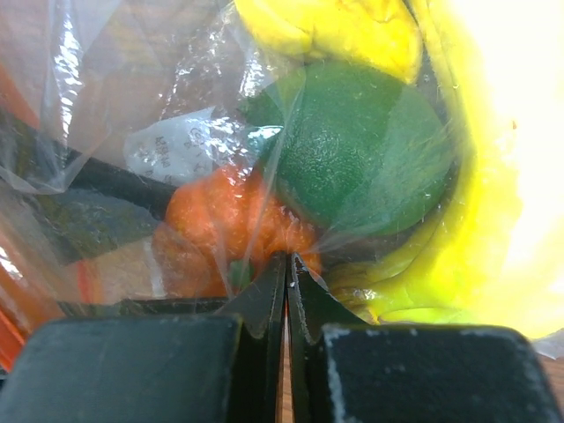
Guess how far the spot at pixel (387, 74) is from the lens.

13.2 centimetres.

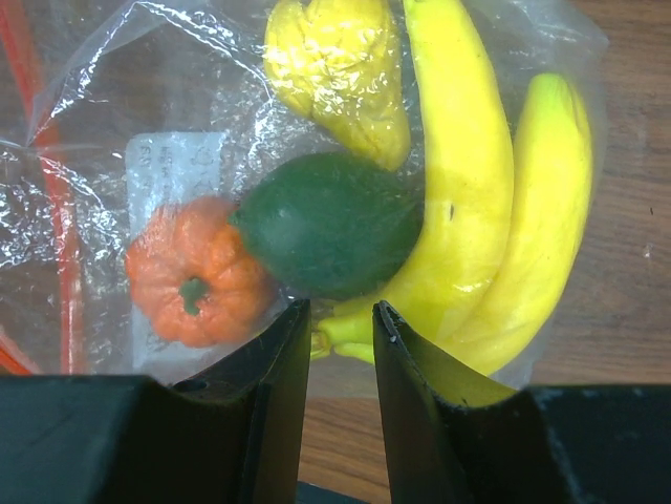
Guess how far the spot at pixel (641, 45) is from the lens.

19.4 centimetres.

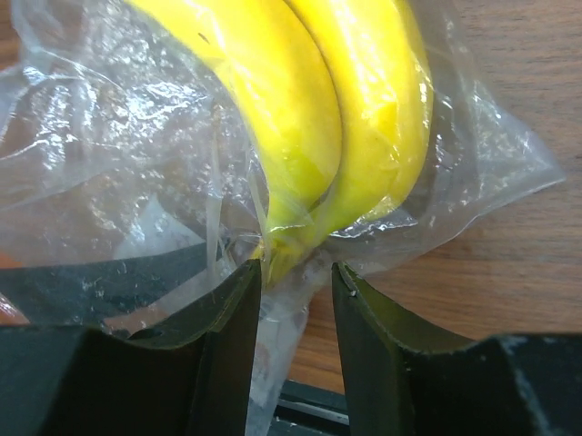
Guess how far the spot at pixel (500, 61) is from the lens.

15.3 centimetres.

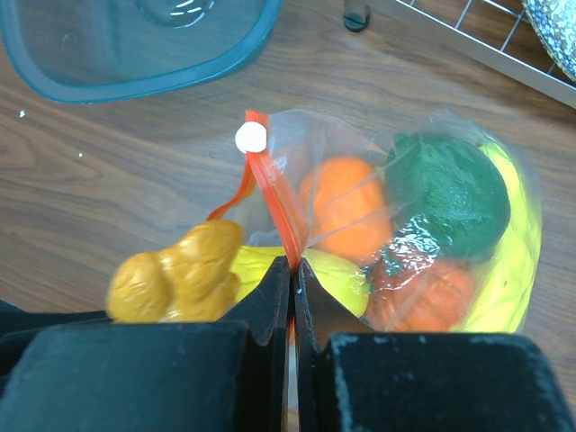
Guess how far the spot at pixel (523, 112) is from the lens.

29.2 centimetres.

